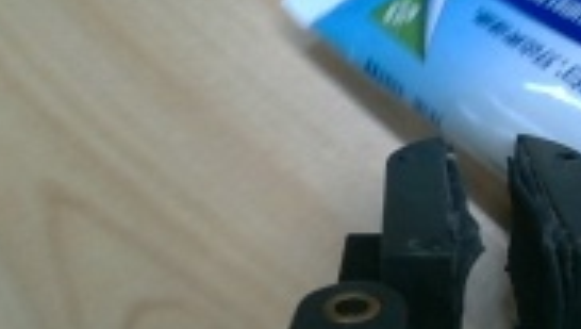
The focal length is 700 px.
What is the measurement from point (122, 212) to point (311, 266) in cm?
3.8

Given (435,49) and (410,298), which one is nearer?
(410,298)

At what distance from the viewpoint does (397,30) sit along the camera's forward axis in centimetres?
12.1

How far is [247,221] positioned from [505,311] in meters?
0.05

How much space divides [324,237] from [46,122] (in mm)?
63

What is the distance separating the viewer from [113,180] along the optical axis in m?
0.14

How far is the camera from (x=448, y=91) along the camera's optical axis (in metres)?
0.11

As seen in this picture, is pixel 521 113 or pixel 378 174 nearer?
pixel 521 113

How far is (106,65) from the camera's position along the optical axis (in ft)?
0.50

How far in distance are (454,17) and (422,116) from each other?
0.063ft

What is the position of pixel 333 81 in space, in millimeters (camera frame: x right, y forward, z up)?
(9, 135, 16)

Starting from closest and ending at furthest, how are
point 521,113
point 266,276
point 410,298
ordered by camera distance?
point 410,298
point 521,113
point 266,276

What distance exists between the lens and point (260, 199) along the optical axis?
0.431 ft

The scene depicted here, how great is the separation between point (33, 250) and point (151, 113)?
3.3 centimetres

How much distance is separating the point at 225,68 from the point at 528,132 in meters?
0.07

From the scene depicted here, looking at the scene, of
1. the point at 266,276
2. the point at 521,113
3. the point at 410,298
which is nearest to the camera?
the point at 410,298

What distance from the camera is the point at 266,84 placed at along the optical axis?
141 millimetres

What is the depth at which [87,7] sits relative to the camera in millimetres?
159

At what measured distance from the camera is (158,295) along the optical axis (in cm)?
12.9

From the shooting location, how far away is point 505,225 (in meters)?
0.10

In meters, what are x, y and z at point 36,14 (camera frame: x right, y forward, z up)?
(-0.053, 0.162, 0.033)

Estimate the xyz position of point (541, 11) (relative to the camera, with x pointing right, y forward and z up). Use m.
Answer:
(0.043, 0.113, 0.026)

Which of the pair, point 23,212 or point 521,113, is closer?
point 521,113
